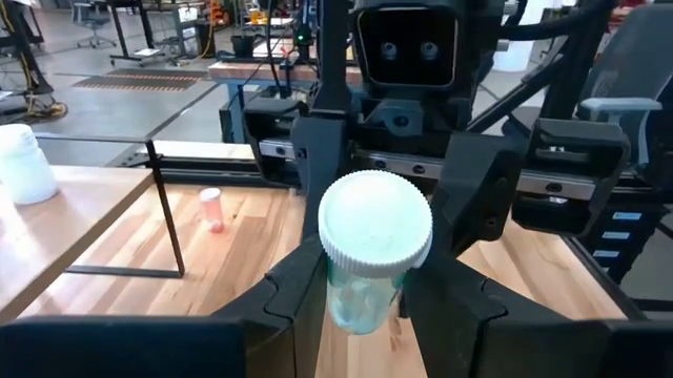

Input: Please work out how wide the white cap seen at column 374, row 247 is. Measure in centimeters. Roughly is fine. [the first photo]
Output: 3 centimetres.
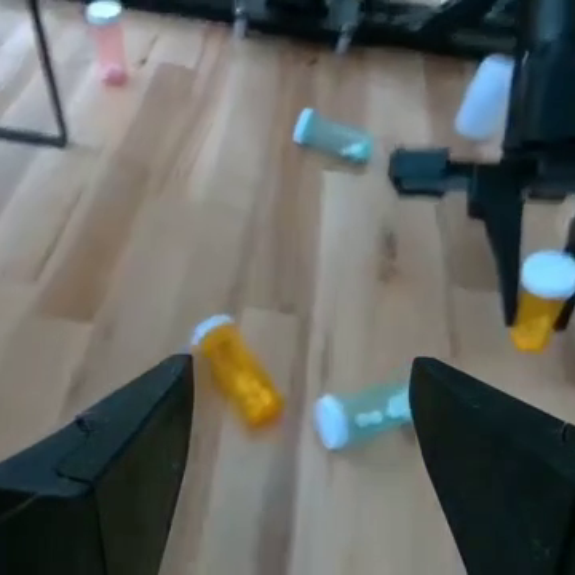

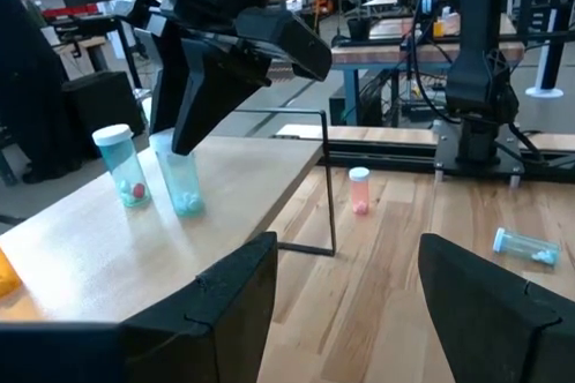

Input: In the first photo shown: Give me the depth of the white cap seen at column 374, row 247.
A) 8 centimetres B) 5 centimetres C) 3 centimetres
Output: A
